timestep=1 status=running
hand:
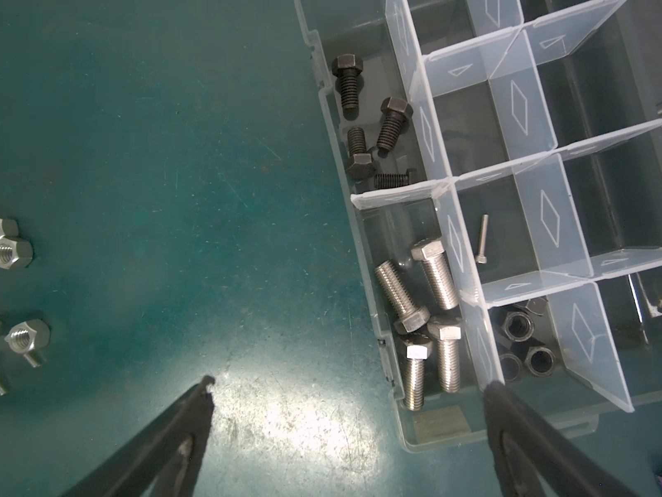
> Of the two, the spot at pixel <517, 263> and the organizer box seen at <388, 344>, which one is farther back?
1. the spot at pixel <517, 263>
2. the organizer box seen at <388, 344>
1
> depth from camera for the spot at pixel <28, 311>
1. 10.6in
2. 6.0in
1
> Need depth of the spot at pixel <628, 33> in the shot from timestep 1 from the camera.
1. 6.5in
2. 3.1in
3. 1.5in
1
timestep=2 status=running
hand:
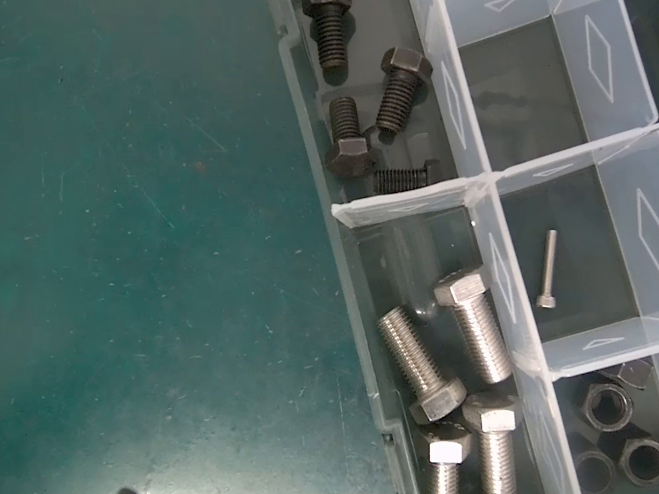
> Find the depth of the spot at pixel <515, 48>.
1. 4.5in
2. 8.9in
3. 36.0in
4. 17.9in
2
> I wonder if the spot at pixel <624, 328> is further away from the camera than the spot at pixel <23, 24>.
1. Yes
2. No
2
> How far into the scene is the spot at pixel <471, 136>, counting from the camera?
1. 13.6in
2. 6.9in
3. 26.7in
2
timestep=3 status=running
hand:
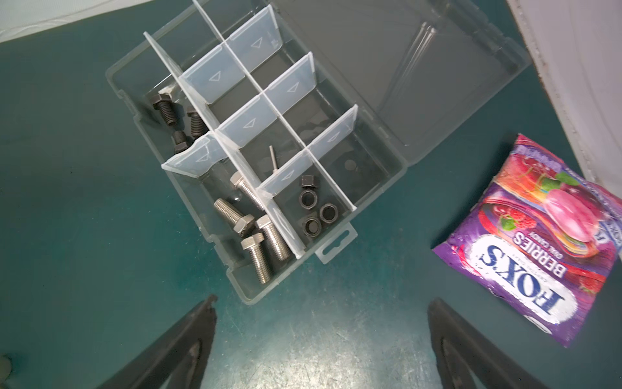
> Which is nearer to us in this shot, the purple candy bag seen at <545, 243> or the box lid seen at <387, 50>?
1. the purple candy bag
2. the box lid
1
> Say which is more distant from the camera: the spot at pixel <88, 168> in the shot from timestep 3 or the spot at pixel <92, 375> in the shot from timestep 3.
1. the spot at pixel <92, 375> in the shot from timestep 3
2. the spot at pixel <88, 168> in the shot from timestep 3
2
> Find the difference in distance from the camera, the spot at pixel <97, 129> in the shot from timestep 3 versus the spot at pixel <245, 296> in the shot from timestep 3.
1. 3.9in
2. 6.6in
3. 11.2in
1
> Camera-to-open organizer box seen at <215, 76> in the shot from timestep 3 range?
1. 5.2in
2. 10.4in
2
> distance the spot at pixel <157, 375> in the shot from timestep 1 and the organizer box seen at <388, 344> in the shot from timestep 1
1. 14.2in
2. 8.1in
2
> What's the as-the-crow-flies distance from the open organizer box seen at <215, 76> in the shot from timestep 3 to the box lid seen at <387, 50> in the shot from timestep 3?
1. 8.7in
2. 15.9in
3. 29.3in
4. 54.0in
1
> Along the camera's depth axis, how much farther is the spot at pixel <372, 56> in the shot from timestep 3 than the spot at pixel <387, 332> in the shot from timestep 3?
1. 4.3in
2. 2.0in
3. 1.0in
2
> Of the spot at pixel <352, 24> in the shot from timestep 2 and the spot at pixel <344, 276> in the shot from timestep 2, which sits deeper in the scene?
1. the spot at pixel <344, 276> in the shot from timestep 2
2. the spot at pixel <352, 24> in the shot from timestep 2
2
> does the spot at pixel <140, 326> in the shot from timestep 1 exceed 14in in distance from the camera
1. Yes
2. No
2
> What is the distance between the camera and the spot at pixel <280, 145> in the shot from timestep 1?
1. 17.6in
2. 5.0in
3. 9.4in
3
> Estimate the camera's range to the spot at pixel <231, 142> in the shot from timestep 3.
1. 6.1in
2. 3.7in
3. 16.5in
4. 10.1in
4
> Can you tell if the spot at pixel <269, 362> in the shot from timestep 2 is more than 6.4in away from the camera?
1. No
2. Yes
2
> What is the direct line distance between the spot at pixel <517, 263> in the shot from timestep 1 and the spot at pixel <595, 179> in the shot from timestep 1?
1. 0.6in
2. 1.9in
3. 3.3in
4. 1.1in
3
